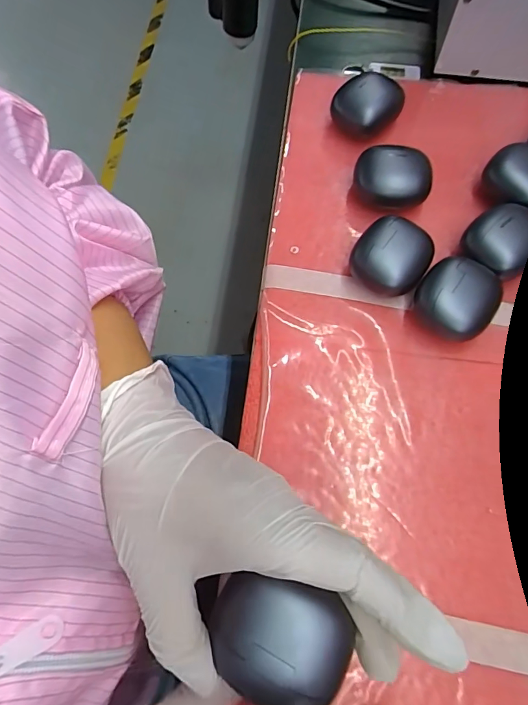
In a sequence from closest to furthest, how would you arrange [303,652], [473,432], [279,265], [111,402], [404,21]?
[303,652], [111,402], [473,432], [279,265], [404,21]

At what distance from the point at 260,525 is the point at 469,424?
17.7 centimetres

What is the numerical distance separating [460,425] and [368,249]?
5.15 inches

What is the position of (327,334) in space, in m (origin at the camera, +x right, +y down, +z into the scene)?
(0.044, -0.013, 0.299)

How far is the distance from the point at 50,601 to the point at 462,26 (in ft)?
1.560

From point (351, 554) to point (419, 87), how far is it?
0.402 meters

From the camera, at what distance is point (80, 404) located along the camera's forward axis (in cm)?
16.2

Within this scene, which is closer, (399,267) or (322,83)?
(399,267)

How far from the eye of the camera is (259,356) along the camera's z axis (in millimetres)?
298

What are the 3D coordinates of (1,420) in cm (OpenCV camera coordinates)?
(-9.0, 2.3, 14.6)

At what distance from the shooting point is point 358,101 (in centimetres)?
33.9

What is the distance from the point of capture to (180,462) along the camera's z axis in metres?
0.173

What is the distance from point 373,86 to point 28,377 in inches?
13.51

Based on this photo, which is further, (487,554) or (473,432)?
(473,432)

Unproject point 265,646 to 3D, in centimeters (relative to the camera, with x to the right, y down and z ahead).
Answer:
(0.1, 11.3, 16.4)

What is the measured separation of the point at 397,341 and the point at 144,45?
1.774 metres

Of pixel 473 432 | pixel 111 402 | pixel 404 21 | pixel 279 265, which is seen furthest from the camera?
pixel 404 21

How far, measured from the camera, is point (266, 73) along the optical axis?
1.911 m

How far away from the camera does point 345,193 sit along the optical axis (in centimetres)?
34.7

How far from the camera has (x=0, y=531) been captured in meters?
0.151

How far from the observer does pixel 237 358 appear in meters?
0.498

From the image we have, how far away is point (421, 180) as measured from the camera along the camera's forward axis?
32.0cm
